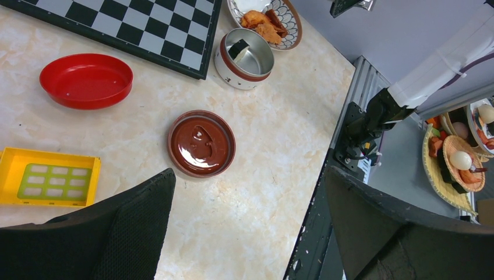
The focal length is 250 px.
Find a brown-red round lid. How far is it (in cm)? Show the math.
Pixel: (201, 144)
Opposite edges: (168, 143), (235, 143)
Size in pixels = 235 - 168 = 67 px
Actual size ~ 11.6 cm
Distance from the camera = focal length * actual size / size in pixels = 250 * 11.6 / 67 = 43.3 cm
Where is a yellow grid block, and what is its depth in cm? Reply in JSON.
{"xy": [49, 184], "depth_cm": 31.8}
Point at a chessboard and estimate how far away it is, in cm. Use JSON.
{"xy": [145, 29], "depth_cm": 43.5}
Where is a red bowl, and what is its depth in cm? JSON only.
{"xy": [88, 104], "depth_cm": 32.0}
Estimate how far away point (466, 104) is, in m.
0.750
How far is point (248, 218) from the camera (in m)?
0.436
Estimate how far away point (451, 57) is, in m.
0.430
